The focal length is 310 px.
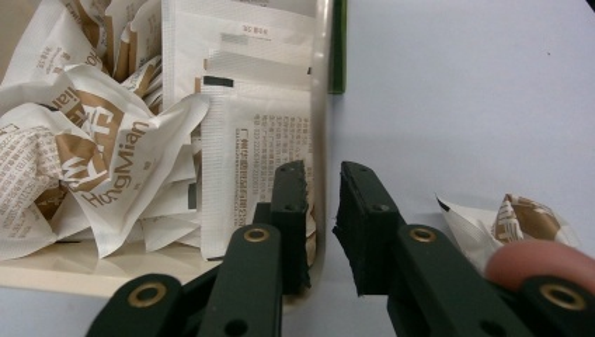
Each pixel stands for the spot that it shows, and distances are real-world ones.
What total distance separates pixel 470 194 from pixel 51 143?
6.91 inches

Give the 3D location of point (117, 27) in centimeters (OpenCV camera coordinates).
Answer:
(-8.0, -6.3, 13.4)

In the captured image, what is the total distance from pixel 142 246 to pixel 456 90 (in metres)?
0.188

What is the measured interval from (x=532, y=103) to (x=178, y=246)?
0.657 ft

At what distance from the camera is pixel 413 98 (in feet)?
0.605

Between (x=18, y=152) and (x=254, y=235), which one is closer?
(x=254, y=235)

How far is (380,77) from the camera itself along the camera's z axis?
7.77 inches

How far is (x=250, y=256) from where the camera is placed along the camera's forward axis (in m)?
0.063

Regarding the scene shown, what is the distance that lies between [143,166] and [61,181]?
3.6cm

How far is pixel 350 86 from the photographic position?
0.197 meters

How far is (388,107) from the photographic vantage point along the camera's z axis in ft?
0.602

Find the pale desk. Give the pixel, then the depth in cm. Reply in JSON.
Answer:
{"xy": [463, 98], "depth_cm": 18.0}

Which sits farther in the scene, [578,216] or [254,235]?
[578,216]

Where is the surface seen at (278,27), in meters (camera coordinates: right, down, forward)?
(-0.007, -0.057, 0.121)

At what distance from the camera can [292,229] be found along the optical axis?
74mm

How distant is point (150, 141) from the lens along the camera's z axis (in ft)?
0.310

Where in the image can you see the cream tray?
(322, 106)

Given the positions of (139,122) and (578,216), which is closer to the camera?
(139,122)

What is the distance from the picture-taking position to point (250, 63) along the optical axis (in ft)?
0.366
